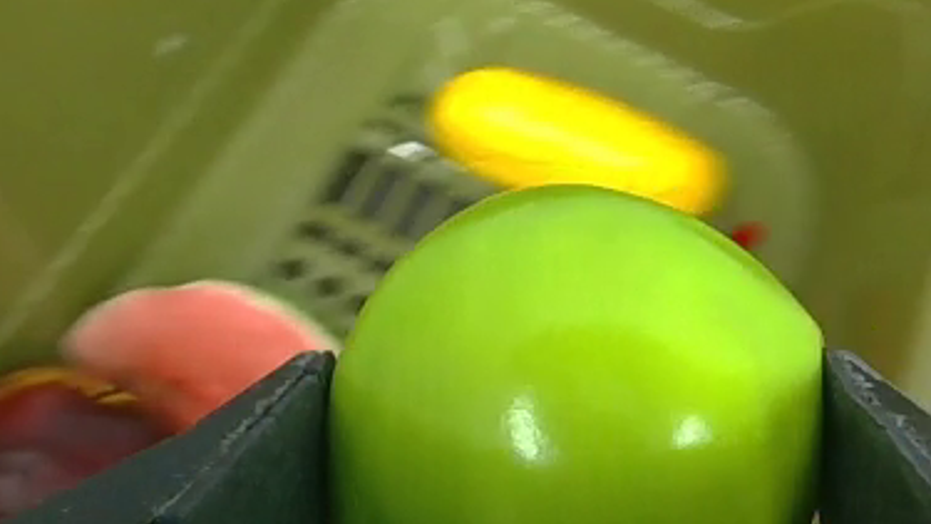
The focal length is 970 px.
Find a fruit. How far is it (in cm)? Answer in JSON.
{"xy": [579, 376], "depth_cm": 12.0}
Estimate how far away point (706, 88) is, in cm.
44.2
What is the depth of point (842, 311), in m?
0.354
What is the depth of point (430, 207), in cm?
41.0
